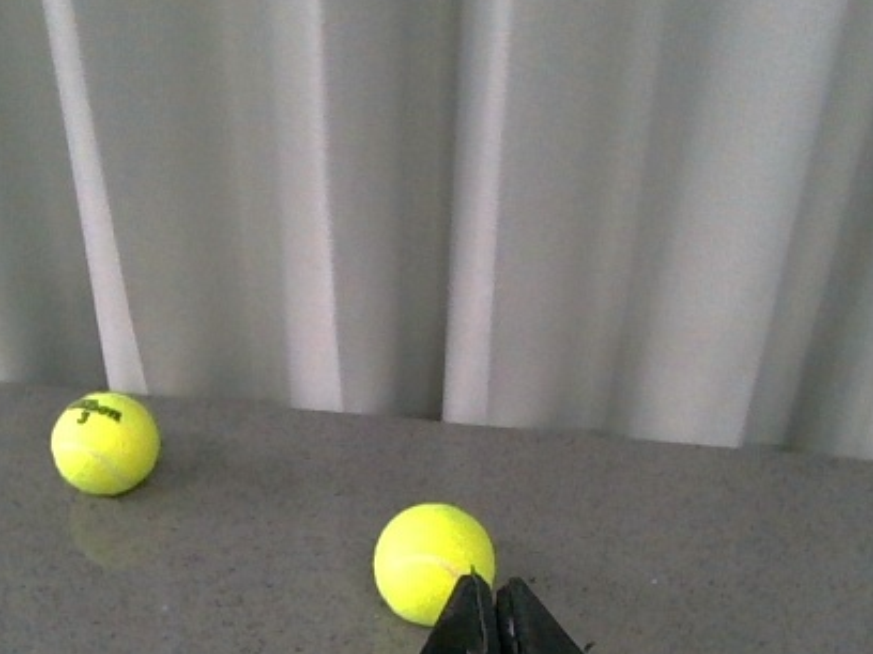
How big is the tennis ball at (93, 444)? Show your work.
True size ~ 6.8 cm
Opposite edges: (52, 444), (159, 444)
Size in pixels = 159 - 52 = 107 px
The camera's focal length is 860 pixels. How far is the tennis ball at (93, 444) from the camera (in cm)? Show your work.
Depth = focal length * true size / size in pixels = 860 * 6.8 / 107 = 54.7 cm
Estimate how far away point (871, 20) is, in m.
0.52
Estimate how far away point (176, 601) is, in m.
0.50
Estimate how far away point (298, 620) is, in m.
0.49
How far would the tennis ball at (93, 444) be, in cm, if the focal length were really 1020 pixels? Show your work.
Depth = focal length * true size / size in pixels = 1020 * 6.8 / 107 = 64.8 cm
